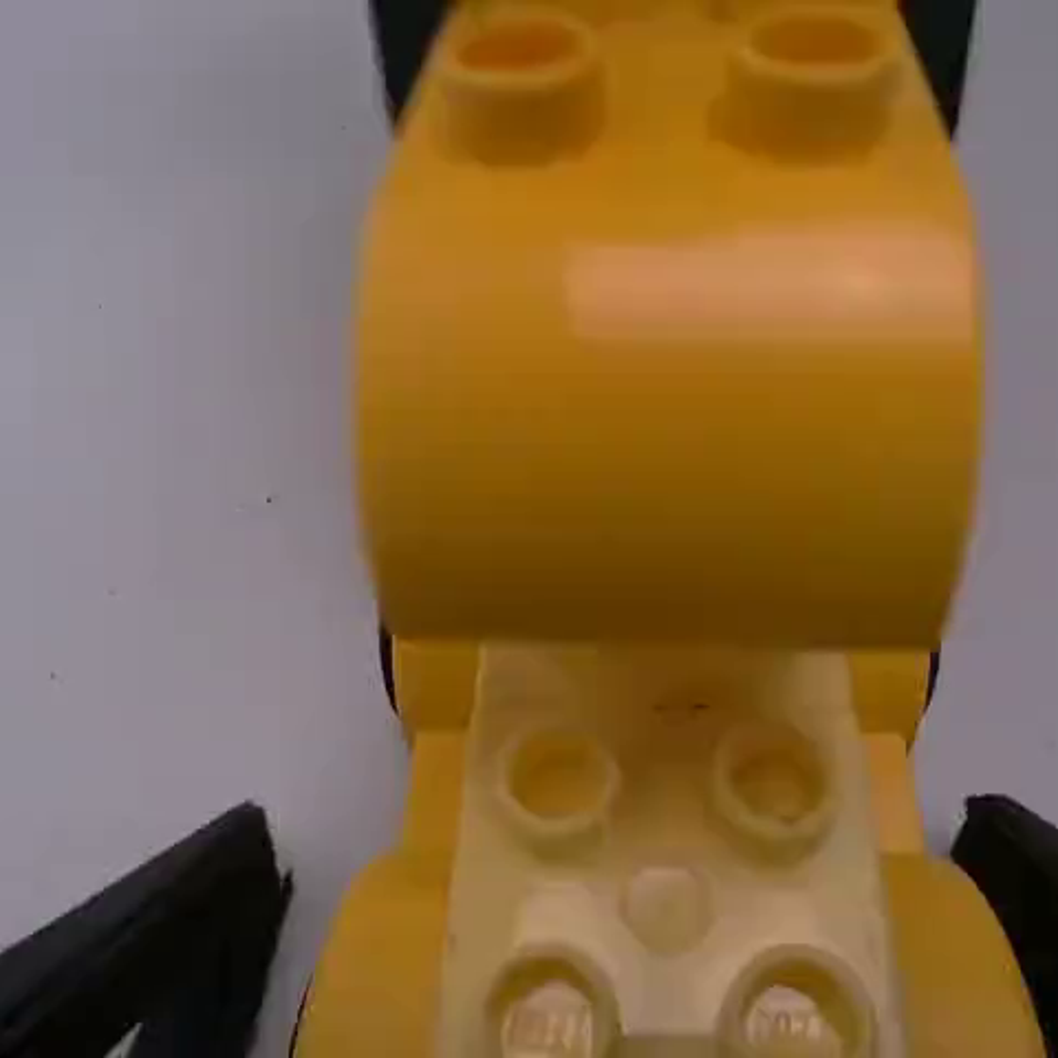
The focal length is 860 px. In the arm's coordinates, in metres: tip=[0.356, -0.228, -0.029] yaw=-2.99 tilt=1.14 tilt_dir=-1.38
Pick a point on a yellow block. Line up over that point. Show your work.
Yellow block: pixel (666, 461)
Going straight down, the gripper lands at: (620, 849)
Error right in the picture ≈ 0.007 m
Error up in the picture ≈ 0.000 m
Picture right, in the arm's axes = (cos(yaw), sin(yaw)) = (cos(-2.99), sin(-2.99)) = (-0.989, -0.151)
Picture up, in the arm's axes = (-sin(yaw), cos(yaw)) = (0.151, -0.989)
Move = error right × picture right + error up × picture up = 0.007 × (-0.989, -0.151) + 0.000 × (0.151, -0.989) = (-0.007, -0.001) m
Goal = tip + move = (0.356, -0.228) + (-0.007, -0.001) = (0.349, -0.229) m
Distance to move = √((-0.007)² + (-0.001)²) = 0.007 m
Lined up already (within 0.02 m)? 0.007 < 0.02, so yes
